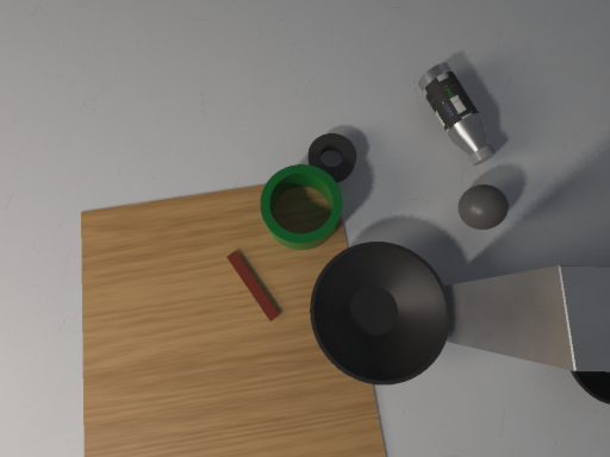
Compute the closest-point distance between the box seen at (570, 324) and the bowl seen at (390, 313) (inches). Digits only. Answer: 0.4
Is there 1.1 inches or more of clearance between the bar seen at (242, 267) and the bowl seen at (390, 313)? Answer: yes
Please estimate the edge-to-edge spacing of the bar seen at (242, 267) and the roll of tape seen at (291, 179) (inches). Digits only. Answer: 2.0
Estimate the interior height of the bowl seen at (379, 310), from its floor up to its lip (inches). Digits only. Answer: 1.6
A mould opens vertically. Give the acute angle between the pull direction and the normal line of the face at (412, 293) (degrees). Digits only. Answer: 40
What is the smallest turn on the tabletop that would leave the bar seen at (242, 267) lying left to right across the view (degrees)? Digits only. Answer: 54
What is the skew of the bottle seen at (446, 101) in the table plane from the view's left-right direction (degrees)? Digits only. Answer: 66
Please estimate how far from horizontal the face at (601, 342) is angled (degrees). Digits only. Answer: 0
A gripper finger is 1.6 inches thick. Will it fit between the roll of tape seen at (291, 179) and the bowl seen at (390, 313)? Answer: no
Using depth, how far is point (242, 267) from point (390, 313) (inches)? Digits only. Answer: 7.6
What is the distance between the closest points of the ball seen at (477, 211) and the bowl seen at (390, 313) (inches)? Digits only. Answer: 3.1
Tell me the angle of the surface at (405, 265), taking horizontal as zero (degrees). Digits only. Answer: 44
